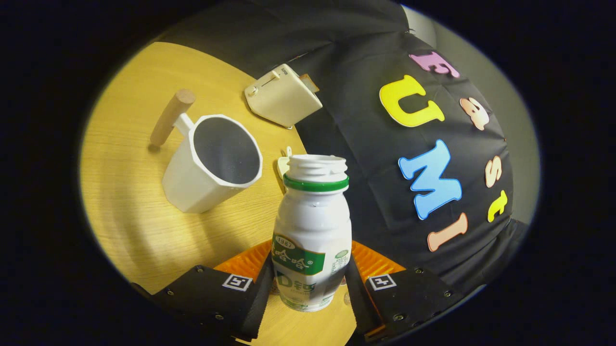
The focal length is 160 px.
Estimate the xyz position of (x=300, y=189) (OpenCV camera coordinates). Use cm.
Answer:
(-0.6, 0.6, 8.4)

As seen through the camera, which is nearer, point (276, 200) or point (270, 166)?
point (276, 200)

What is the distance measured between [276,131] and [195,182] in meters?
0.47

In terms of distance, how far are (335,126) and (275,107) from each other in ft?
1.31

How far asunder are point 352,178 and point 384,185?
0.16 metres

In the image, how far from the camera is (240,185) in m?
0.11

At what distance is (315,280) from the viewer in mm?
90

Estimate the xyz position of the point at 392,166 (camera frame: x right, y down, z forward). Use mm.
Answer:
(379, -68, 671)

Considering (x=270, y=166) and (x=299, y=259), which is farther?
(x=270, y=166)

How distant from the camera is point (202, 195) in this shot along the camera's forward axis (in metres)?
0.11

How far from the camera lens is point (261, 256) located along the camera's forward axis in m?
0.11

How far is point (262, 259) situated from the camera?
0.334 feet

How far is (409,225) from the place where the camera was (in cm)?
65.4

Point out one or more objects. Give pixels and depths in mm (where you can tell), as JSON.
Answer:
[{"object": "bottle", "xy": [312, 231], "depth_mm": 85}, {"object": "desk", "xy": [130, 211]}]

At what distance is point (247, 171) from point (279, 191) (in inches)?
8.59

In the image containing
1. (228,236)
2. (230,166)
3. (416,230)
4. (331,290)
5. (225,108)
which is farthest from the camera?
(416,230)

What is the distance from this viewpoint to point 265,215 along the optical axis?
271mm

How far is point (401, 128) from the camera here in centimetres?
64.3
